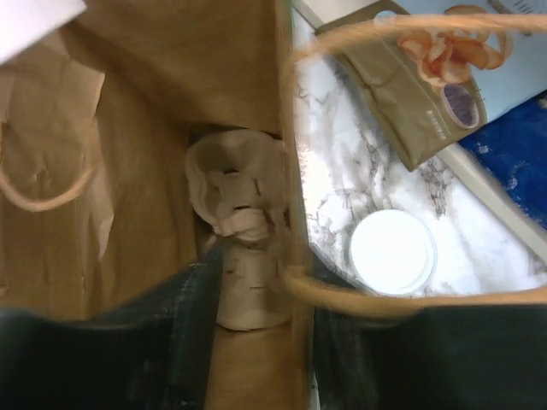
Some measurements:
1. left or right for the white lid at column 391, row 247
Right.
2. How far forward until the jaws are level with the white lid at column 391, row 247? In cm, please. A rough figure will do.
12 cm.
